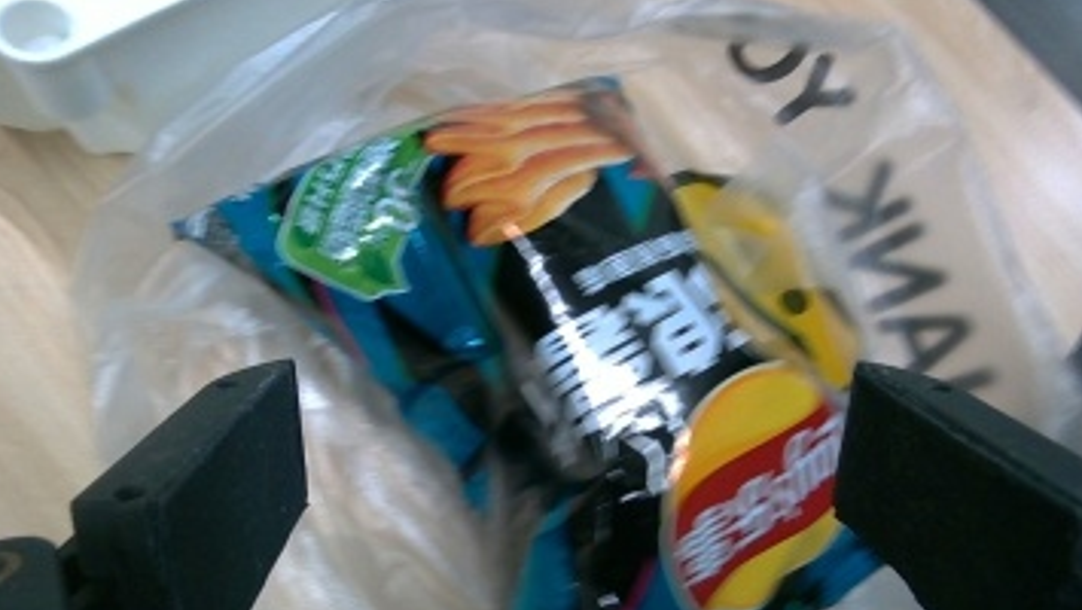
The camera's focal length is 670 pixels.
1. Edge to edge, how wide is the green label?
1.4 inches
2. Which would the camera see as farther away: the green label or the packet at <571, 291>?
The green label
